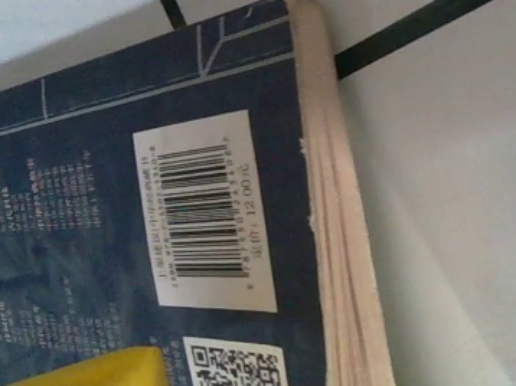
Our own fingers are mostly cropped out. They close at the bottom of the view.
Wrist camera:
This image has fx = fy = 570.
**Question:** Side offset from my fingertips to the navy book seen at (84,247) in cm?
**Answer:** left: 5.7 cm

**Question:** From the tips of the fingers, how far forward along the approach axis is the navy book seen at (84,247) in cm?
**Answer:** roughly 3.7 cm

